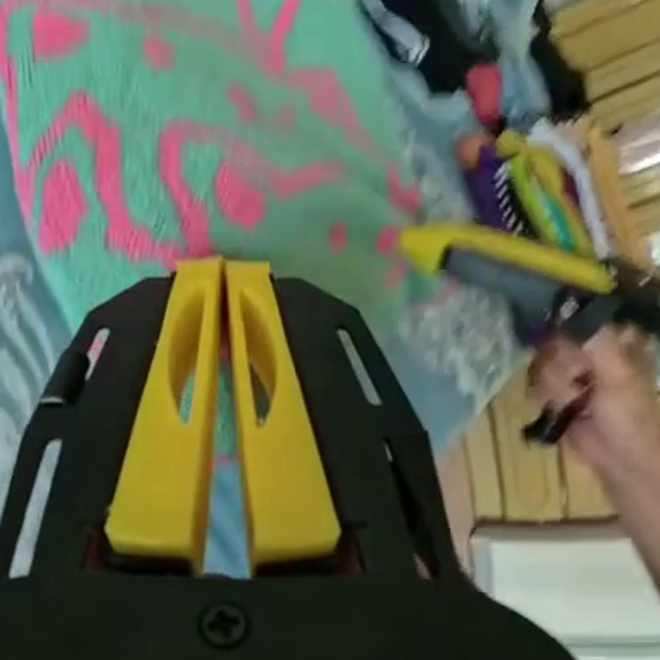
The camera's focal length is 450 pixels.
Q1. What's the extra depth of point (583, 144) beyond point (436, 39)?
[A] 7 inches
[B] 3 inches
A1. A

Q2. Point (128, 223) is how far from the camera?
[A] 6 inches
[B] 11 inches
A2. B

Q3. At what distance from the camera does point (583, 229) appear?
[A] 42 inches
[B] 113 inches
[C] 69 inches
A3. A

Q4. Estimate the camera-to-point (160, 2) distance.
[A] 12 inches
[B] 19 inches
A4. A

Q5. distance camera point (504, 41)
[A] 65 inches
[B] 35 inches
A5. B

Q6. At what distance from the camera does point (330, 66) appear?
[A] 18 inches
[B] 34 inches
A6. A

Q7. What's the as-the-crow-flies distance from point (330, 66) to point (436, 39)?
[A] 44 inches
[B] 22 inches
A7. B

